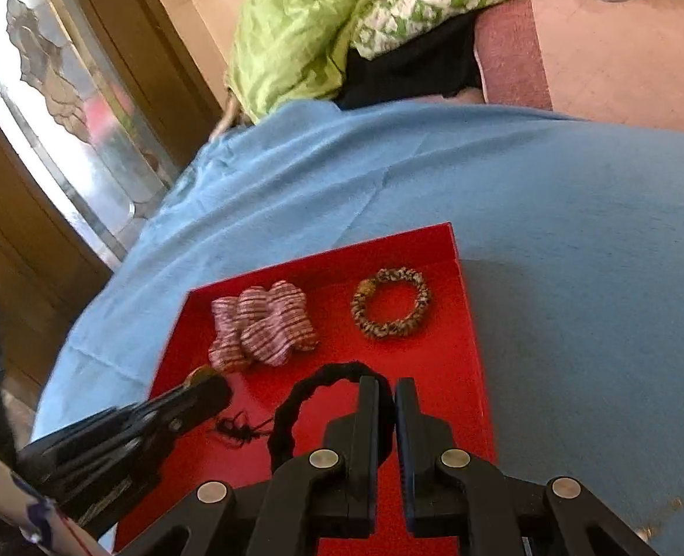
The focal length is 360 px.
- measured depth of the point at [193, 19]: 86.1 cm
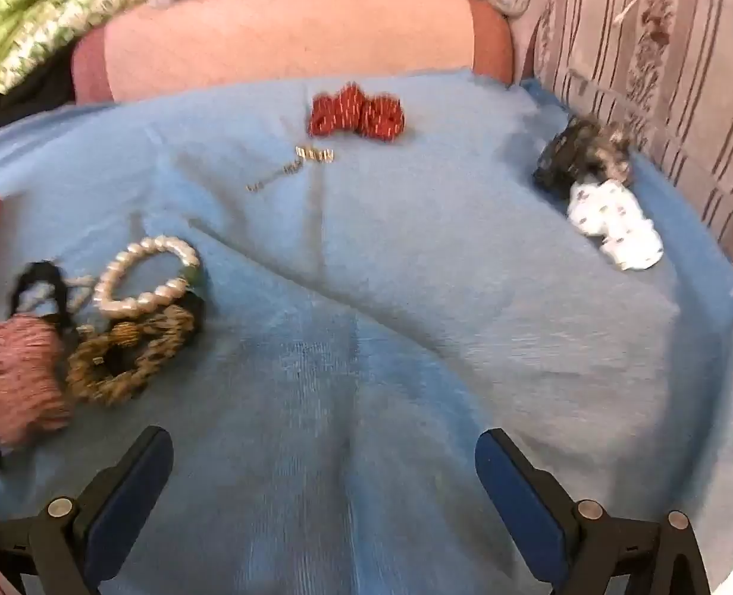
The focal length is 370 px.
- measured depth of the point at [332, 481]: 11.8 cm
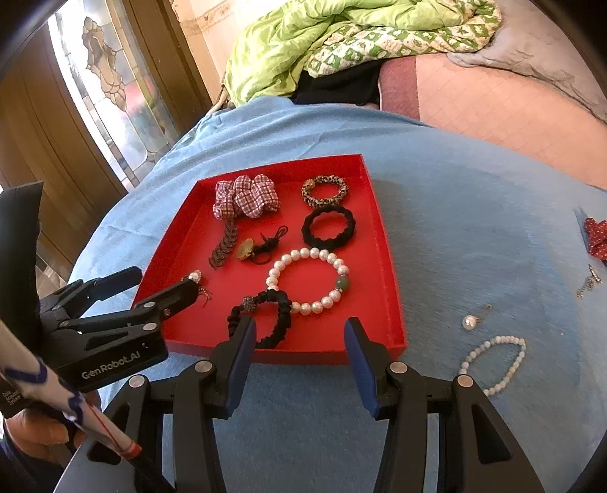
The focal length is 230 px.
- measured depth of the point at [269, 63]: 44.5 cm
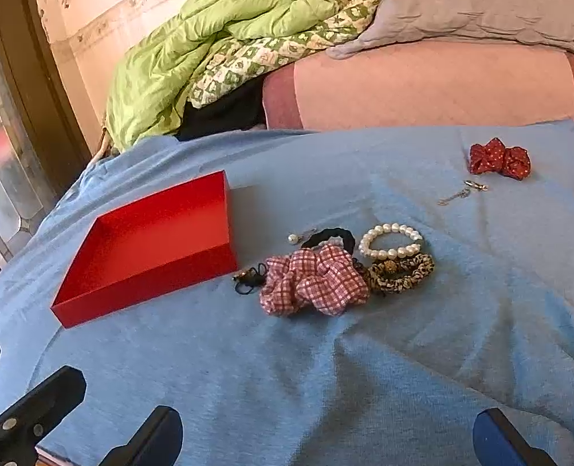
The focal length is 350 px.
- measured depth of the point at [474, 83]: 62.8 cm
